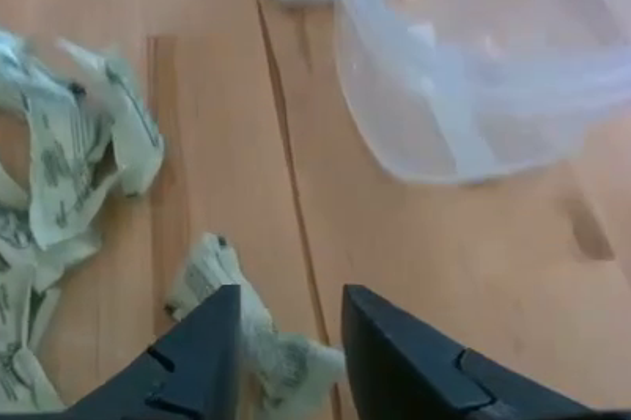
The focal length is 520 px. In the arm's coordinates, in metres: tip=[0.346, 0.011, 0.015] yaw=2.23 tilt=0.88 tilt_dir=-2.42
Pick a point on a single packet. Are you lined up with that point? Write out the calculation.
Single packet: at (255, 335)
Going straight down, the gripper lands at: (302, 344)
Gap right in the picture ≈ -0.012 m
Gap up in the picture ≈ 0.003 m
Picture right, in the arm's axes = (cos(yaw), sin(yaw)) = (cos(2.23), sin(2.23)) = (-0.612, 0.790)
Picture up, in the arm's axes = (-sin(yaw), cos(yaw)) = (-0.790, -0.612)
Move = gap right × picture right + gap up × picture up = -0.012 × (-0.612, 0.790) + 0.003 × (-0.790, -0.612) = (0.005, -0.011) m
New position = tip + move = (0.346, 0.011) + (0.005, -0.011) = (0.351, 0.000) m
Distance to move = √(0.005² + (-0.011)²) = 0.012 m
Lined up (within 0.02 m)? 0.012 < 0.02, so yes
